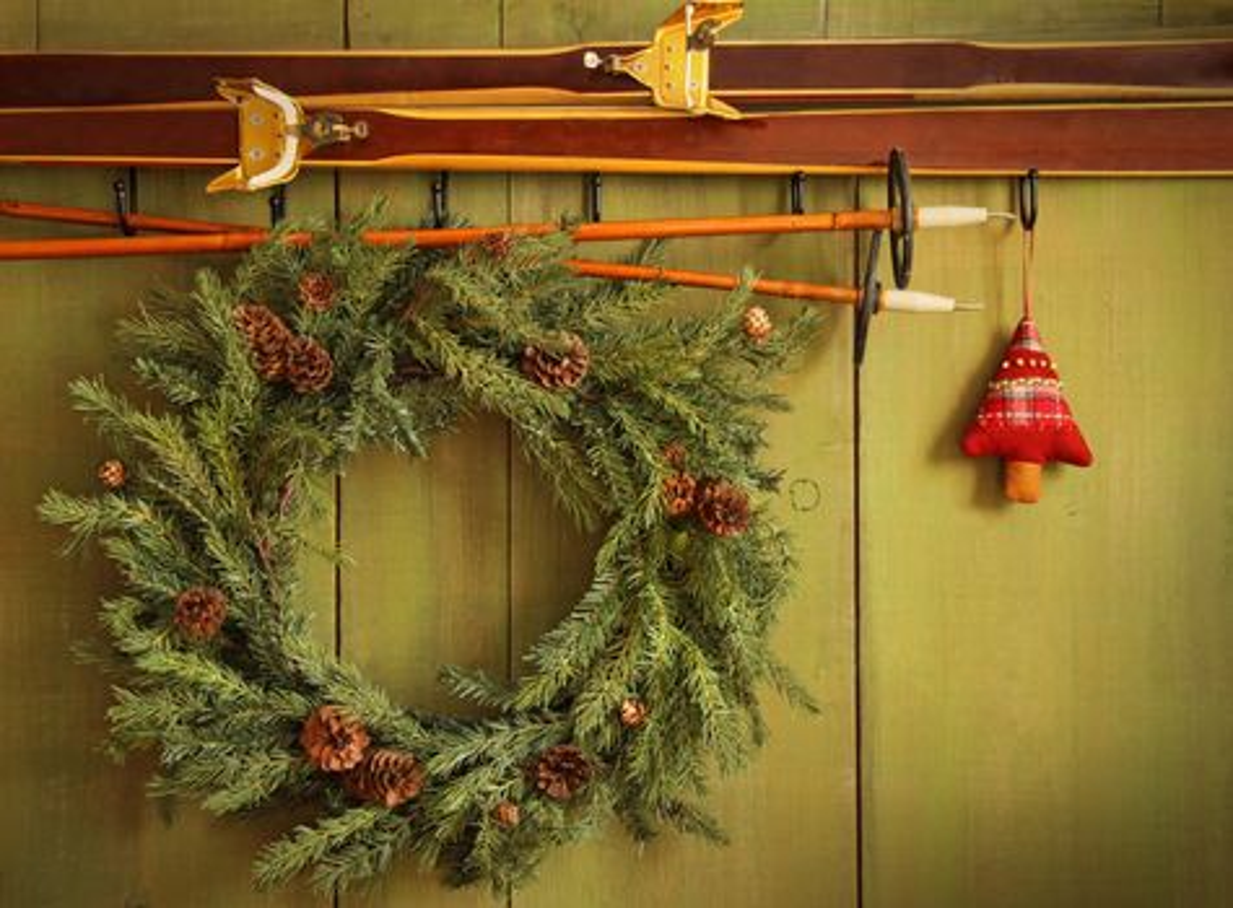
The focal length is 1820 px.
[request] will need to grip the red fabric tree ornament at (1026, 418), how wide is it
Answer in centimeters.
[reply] 9.4 centimeters
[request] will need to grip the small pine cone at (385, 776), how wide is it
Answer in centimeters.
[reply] 4.9 centimeters
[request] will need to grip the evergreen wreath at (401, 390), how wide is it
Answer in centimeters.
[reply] 64.7 centimeters
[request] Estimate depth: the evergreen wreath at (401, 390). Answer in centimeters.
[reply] 160.7 centimeters
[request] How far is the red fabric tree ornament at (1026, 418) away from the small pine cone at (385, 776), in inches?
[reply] 25.6 inches
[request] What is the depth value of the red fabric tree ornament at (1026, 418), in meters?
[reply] 1.639 meters
